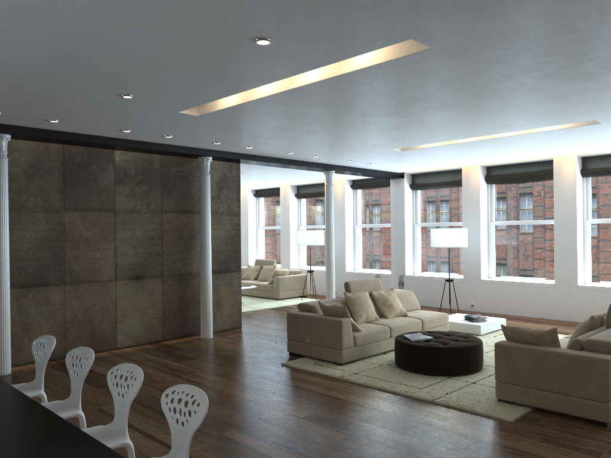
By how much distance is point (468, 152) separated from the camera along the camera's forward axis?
893 cm

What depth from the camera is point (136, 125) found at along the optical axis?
21.1 ft

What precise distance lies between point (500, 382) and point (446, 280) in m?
5.24

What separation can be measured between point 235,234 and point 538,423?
5871 millimetres

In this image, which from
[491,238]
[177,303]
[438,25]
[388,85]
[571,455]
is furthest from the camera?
[491,238]

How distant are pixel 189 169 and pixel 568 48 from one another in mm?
6056

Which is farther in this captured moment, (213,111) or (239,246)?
(239,246)

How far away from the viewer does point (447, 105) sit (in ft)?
18.3

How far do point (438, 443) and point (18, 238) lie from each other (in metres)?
5.60

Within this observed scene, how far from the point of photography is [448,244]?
32.7ft

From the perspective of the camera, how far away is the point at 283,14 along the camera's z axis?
3.20 m

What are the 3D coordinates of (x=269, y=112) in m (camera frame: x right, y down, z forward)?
(-0.39, -1.28, 5.81)

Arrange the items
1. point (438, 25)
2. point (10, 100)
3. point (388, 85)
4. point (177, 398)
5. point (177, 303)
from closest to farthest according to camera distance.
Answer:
point (177, 398) < point (438, 25) < point (388, 85) < point (10, 100) < point (177, 303)

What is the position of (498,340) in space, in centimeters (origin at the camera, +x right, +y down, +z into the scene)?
(291, 167, 796)

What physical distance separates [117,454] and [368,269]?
11.2 meters

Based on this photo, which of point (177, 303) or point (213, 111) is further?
point (177, 303)

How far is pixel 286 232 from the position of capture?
1489 cm

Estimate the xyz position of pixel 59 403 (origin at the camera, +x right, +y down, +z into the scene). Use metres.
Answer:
(-1.81, 1.28, 3.89)

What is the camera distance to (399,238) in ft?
40.0

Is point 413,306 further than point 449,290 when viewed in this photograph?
No

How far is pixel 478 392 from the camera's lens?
539cm

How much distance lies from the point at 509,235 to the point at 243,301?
6.20 metres

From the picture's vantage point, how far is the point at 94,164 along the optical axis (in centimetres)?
747
